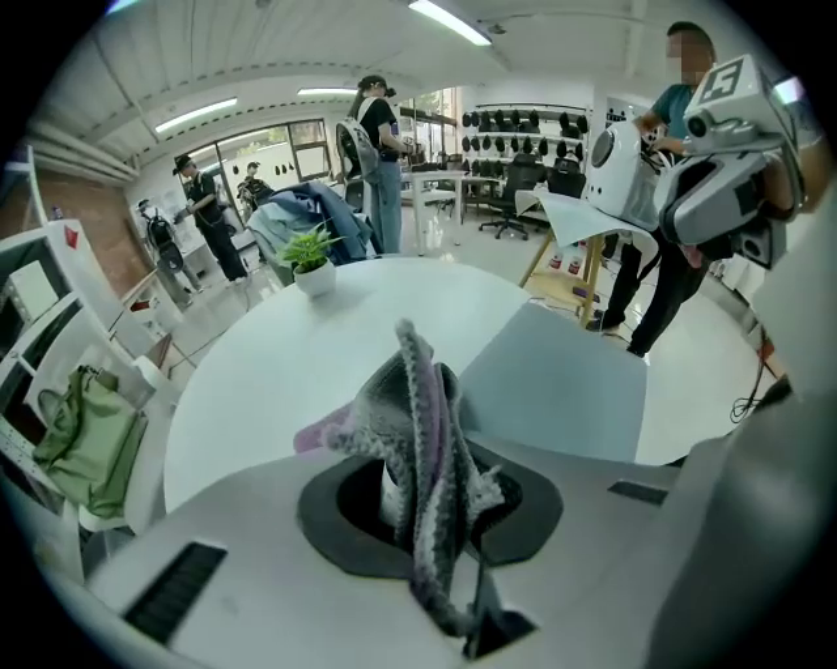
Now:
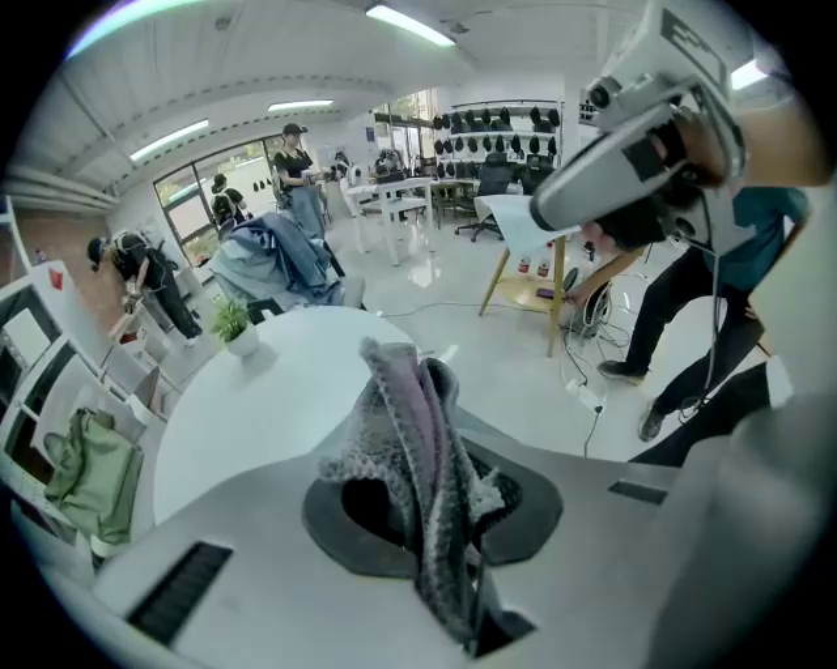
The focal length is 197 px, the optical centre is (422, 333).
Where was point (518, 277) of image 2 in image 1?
[550, 273]
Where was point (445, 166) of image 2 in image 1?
[470, 163]
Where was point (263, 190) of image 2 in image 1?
[285, 174]
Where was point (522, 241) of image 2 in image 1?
[570, 233]
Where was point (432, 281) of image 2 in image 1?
[458, 272]
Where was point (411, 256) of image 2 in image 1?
[430, 250]
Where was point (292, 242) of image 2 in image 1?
[338, 210]
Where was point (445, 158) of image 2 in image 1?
[471, 156]
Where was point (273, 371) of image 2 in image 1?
[364, 311]
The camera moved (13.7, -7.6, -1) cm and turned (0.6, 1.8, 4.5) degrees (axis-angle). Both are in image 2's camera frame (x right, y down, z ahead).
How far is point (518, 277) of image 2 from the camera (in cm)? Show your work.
In image 1: (550, 273)
Lens distortion: too large to triangulate
Depth: about 105.3 cm
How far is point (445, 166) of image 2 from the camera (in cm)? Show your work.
In image 1: (470, 163)
Lens distortion: too large to triangulate
Depth: about 282.1 cm
